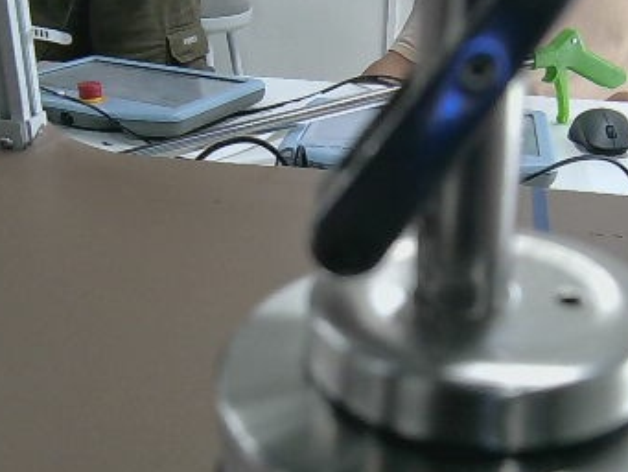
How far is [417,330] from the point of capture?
16.2 centimetres

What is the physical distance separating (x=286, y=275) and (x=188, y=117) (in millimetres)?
579

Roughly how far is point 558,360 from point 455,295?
0.02 meters

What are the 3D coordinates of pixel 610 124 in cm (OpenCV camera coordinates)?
(35.8, -13.5, 102.9)

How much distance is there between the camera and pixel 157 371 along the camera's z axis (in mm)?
386

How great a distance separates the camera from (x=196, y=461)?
12.92 inches

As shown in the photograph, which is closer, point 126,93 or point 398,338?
point 398,338

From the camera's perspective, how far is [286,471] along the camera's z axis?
6.13 inches

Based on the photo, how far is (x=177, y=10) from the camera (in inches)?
66.79

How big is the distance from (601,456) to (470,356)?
0.03 metres

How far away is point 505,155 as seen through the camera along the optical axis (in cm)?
15.6

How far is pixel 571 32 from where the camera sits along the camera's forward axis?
42.77 inches

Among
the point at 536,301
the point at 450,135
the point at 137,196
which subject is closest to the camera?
the point at 450,135

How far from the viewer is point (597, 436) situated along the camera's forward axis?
155 mm

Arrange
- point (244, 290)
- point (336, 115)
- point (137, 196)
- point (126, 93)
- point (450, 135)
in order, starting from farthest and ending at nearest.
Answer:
point (126, 93)
point (336, 115)
point (137, 196)
point (244, 290)
point (450, 135)

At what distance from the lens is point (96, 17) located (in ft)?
5.42

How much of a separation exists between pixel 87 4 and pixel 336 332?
160.2 cm

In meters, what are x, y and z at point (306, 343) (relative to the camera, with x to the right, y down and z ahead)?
(-0.002, 0.022, 0.177)

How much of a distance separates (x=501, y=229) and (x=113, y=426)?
0.23m

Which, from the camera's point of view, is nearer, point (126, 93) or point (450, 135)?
point (450, 135)

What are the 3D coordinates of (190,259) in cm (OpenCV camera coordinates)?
(-7.1, 1.4, 49.6)

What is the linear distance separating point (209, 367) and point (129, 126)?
671 millimetres

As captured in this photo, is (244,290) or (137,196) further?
(137,196)
